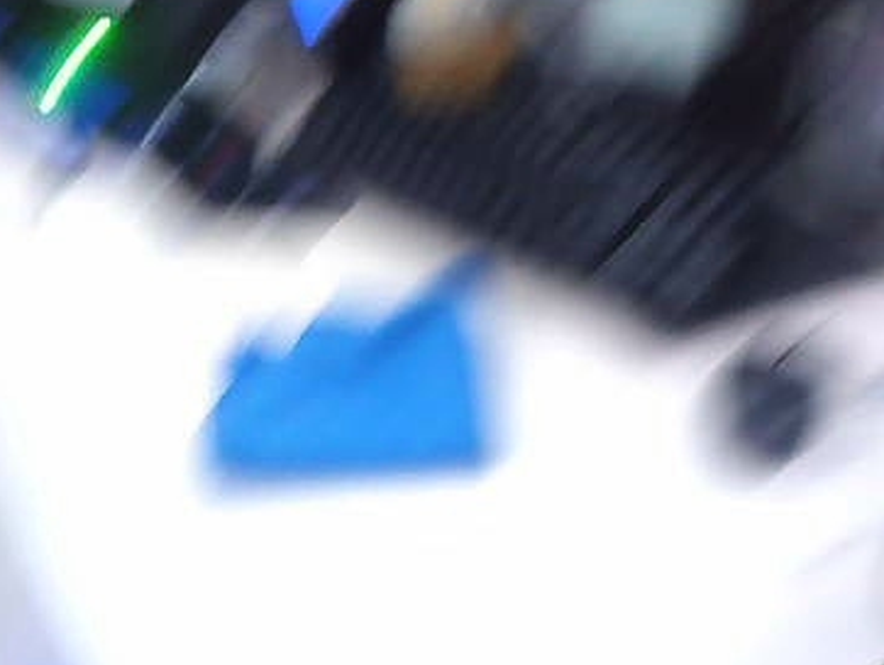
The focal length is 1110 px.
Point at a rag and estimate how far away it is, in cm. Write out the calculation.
Pixel: (357, 399)
Endpoints: (229, 373), (482, 360)
Size in pixels = sqrt((482 - 229)^2 + (373 - 360)^2) = 253 px
Actual size: about 15.3 cm
Distance = focal length * actual size / size in pixels = 1110 * 15.3 / 253 = 67.1 cm
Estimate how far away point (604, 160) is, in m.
0.76
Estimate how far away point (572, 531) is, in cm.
58.2
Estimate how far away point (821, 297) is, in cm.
72.1
